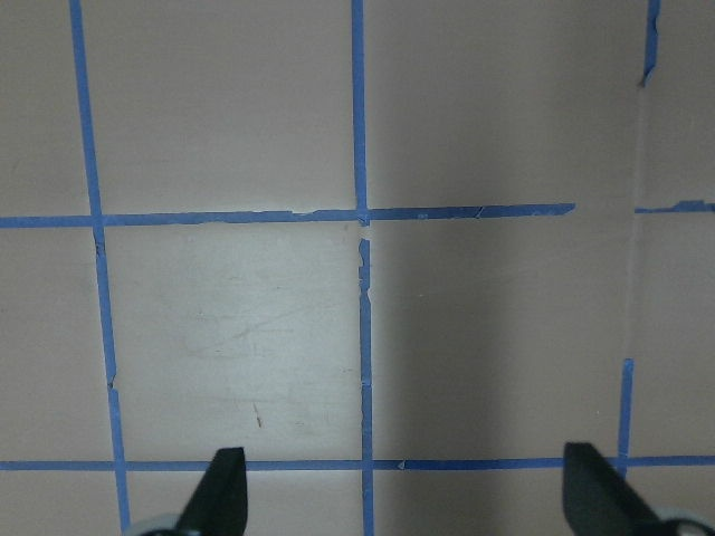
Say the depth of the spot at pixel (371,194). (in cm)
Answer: ~46 cm
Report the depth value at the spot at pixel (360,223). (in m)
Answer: ~0.46 m
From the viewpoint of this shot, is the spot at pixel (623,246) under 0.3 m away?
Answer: no
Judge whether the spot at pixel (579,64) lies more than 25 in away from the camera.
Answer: no
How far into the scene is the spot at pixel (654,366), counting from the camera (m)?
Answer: ~0.47 m
